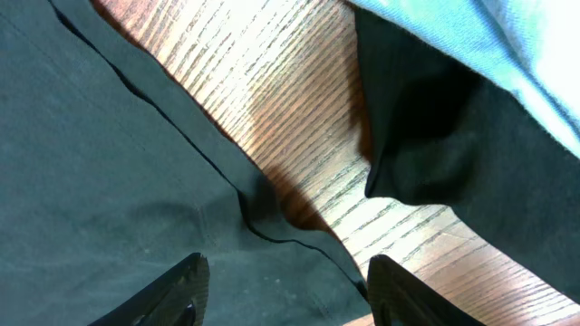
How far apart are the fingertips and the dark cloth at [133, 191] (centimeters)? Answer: Close to 9.7 cm.
